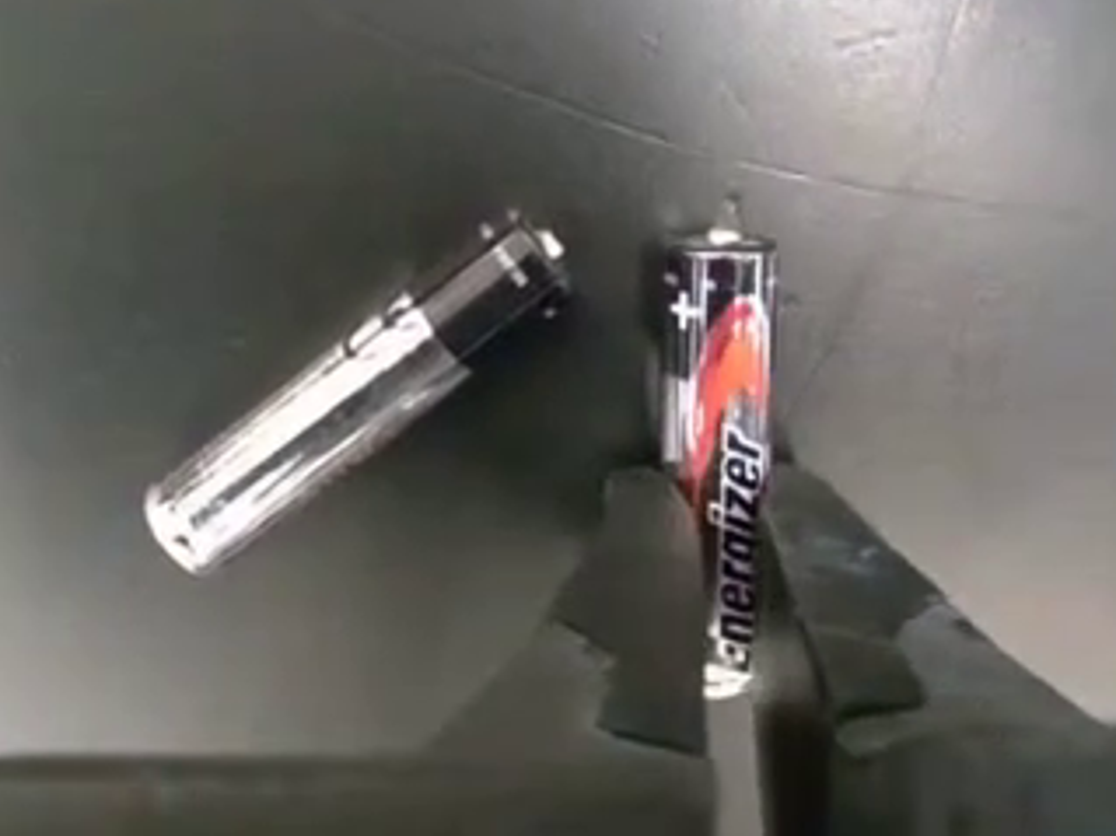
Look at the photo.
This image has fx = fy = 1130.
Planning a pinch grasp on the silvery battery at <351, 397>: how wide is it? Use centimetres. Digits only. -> 1.0
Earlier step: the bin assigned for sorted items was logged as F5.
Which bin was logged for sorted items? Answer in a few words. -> Bin F5
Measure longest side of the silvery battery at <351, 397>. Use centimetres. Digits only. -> 4.8
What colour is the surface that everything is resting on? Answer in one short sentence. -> The surface is grey.
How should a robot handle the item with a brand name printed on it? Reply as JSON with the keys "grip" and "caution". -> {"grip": "hold it by the sides with gentle, even pressure", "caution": "do not crush or puncture it, and keep metal from bridging its two ends"}
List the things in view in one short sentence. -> There are two batteries on a flat surface and the dark fingers of a gripper.
